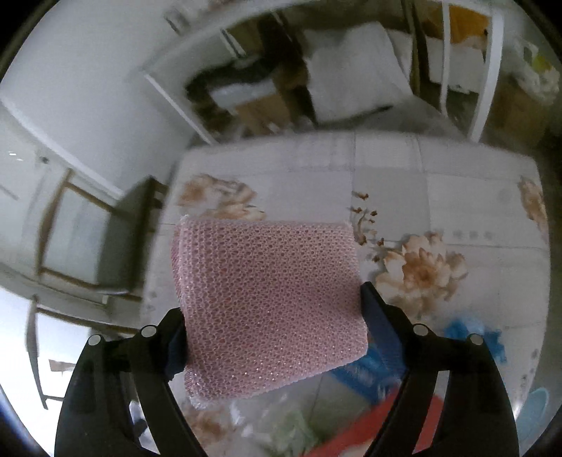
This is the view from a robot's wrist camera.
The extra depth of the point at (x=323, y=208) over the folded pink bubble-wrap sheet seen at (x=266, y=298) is 17.2 cm.
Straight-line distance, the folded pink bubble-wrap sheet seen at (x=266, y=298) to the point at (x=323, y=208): 19.0 cm.
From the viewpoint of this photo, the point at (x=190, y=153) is 44.0 cm away.
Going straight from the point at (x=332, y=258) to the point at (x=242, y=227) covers 4.7 cm.
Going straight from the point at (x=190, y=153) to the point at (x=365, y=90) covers 75.1 cm.
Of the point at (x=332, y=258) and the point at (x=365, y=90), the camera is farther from the point at (x=365, y=90).
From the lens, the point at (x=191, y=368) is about 7.1 cm away.
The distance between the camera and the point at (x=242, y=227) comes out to 9.7 cm.
